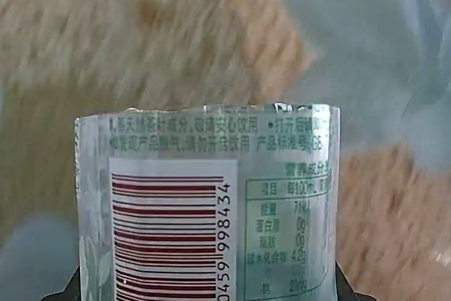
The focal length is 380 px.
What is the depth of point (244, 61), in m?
0.181
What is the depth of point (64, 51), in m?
0.163
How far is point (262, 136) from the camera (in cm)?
6.1
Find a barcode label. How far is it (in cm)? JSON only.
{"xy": [175, 213], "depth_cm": 6.0}
